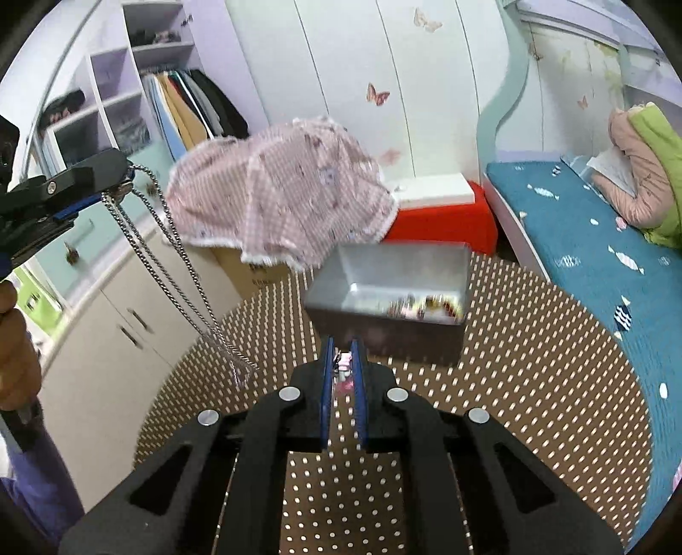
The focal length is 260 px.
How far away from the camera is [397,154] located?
130.0 cm

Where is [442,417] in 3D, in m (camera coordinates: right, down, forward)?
(0.032, 0.044, 0.070)

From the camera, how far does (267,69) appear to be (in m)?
1.053

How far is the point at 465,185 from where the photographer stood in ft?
3.709

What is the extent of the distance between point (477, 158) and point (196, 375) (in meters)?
1.517

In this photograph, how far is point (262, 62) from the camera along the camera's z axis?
1.023m

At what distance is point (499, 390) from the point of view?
0.592ft

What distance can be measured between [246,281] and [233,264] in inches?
4.12

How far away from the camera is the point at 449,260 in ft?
0.811

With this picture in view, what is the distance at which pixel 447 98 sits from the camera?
102.3 centimetres

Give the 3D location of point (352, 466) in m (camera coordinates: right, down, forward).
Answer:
(0.010, 0.149, 0.170)

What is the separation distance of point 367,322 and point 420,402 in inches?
5.41

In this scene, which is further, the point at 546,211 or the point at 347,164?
the point at 347,164

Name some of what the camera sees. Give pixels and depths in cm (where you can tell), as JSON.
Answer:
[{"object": "small pink trinket", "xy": [343, 370]}, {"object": "metal tin", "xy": [384, 295], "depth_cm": 30.5}]

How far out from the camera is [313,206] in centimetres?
97.1

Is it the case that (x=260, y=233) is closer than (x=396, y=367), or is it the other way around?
(x=396, y=367)

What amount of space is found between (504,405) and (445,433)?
16.2 cm

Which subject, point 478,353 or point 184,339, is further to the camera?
point 184,339
